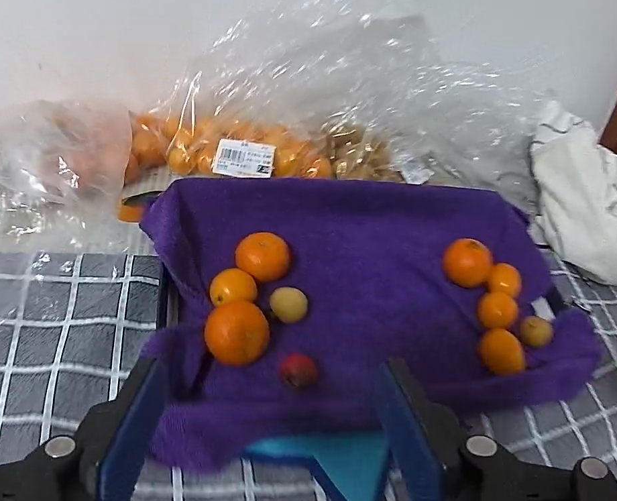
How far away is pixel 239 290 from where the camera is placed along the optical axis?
0.893ft

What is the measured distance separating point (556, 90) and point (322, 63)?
0.39 metres

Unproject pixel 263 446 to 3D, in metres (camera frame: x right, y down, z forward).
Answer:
(-0.025, 0.118, 0.228)

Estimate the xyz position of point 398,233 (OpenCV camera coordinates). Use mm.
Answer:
(83, -16, 377)

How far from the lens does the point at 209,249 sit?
0.33 meters

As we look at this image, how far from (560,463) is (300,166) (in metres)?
0.36

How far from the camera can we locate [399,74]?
43.1 centimetres

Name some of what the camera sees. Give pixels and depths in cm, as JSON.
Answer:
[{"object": "purple cloth", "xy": [358, 223], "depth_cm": 37.7}]

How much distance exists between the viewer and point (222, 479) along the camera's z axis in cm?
20.8

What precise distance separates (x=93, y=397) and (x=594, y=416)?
388 mm

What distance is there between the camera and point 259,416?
20.9 cm

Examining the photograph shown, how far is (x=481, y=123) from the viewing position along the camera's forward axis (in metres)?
0.46

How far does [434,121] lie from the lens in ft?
1.47

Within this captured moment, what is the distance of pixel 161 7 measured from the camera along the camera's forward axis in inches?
14.24

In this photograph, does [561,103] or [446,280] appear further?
[561,103]

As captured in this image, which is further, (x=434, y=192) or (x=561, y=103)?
(x=561, y=103)

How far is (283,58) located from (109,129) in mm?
192

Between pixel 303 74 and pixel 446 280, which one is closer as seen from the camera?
pixel 446 280
